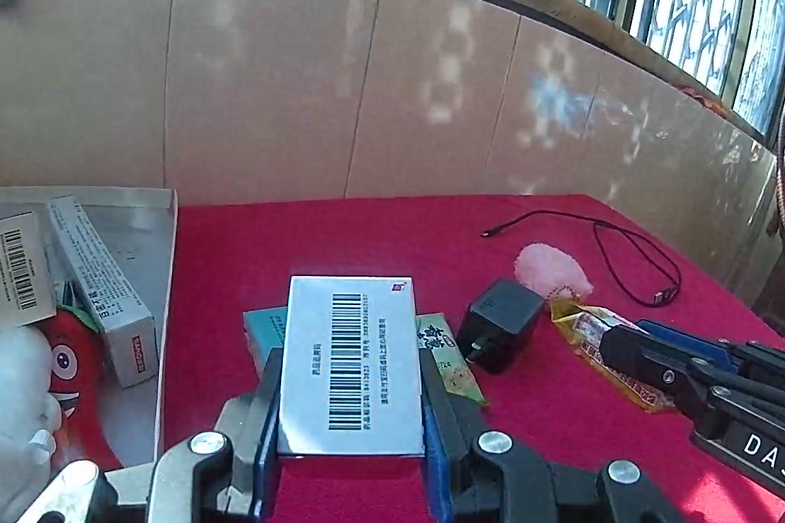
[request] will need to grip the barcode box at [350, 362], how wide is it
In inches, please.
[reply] Approximately 1.3 inches.
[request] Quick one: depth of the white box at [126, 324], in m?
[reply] Approximately 0.202 meters.
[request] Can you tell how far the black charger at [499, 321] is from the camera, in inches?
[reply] Approximately 10.7 inches.
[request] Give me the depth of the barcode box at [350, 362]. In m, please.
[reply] Approximately 0.100 meters.
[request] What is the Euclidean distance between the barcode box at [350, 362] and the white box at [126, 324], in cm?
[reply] Approximately 15.5 centimeters.
